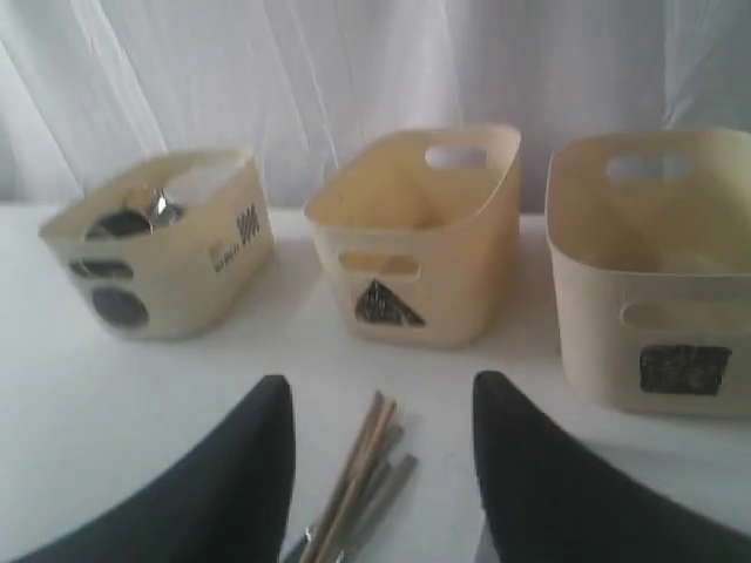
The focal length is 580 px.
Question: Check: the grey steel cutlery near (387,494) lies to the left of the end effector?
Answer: Nope.

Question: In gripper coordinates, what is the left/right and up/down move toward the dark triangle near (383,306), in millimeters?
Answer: Right: 13 mm, then down: 158 mm.

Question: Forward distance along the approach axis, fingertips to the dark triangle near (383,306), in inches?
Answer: 15.5 in.

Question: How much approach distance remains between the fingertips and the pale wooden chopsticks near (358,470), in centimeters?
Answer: 25.7 cm.

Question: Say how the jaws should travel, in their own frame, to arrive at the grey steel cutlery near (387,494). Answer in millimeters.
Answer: Right: 13 mm, then down: 238 mm, then forward: 240 mm.

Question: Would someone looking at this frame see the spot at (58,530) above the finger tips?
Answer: Nope.

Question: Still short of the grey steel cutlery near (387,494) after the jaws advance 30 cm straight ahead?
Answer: Nope.

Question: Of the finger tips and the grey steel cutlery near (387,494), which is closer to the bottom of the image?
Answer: The grey steel cutlery near (387,494).

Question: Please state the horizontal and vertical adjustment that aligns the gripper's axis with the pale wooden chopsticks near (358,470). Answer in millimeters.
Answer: Left: 9 mm, then down: 231 mm.

